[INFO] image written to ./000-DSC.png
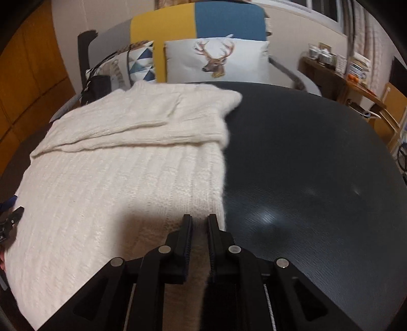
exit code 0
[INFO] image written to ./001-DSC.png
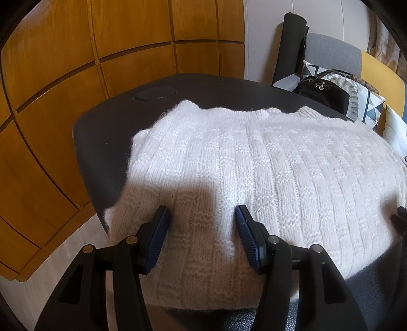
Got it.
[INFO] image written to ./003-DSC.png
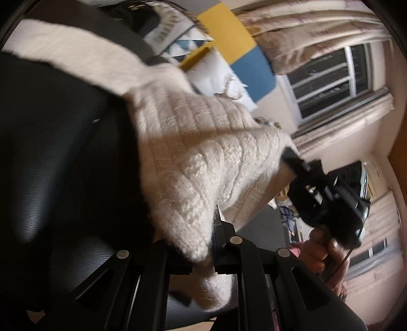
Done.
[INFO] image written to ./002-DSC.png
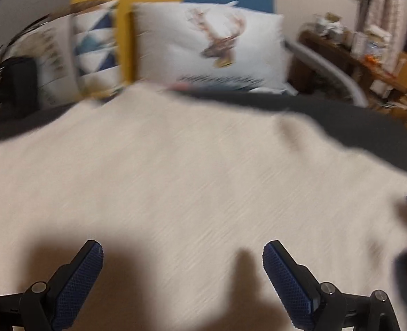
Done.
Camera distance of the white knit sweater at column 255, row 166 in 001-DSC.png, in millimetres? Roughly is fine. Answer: Its depth is about 128 millimetres.
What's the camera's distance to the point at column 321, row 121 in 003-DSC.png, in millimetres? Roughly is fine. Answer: The camera is 1382 millimetres from the point at column 321, row 121 in 003-DSC.png.
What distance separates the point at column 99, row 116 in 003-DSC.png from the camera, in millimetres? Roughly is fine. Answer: I'd say 151 millimetres.
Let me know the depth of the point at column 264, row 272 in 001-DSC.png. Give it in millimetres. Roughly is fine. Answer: Depth: 61 millimetres.
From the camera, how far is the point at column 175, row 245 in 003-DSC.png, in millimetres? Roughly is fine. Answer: Roughly 77 millimetres.
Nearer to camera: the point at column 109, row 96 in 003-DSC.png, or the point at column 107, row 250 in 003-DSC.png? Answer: The point at column 107, row 250 in 003-DSC.png is nearer the lens.
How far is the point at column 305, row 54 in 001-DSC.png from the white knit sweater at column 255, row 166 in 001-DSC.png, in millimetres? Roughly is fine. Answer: About 947 millimetres.
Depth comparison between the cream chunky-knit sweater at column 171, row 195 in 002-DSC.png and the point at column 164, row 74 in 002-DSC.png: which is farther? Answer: It would be the point at column 164, row 74 in 002-DSC.png.
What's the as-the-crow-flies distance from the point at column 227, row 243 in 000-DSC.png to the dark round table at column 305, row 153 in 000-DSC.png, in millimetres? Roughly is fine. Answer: It comes to 176 millimetres.
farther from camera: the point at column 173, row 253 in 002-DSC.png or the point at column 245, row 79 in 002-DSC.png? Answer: The farther one is the point at column 245, row 79 in 002-DSC.png.
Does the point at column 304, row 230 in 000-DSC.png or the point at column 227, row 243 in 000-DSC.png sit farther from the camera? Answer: The farther one is the point at column 304, row 230 in 000-DSC.png.
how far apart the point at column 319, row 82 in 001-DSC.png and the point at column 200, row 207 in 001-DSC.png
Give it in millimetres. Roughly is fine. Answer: approx 782 millimetres
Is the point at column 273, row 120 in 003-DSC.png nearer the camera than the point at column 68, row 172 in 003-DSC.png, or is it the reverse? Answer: The nearer one is the point at column 68, row 172 in 003-DSC.png.
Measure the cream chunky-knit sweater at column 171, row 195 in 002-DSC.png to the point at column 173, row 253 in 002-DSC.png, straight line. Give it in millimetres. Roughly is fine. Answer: The distance is about 53 millimetres.
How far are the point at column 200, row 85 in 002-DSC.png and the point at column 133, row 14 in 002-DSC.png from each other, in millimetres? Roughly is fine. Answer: approx 331 millimetres
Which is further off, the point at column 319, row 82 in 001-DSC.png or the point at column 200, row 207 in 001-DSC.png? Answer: I think the point at column 319, row 82 in 001-DSC.png.
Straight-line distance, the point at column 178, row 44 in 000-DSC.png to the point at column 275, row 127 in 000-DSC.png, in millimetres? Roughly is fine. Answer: Just about 665 millimetres.
